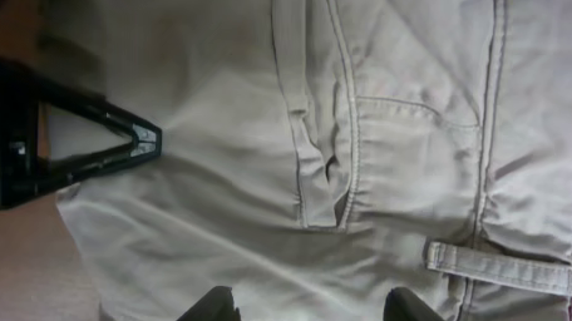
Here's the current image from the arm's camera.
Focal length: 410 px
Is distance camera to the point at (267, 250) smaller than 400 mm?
Yep
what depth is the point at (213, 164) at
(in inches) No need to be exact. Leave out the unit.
10
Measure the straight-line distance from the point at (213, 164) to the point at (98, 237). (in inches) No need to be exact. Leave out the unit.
4
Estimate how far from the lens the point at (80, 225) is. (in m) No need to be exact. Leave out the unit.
0.28
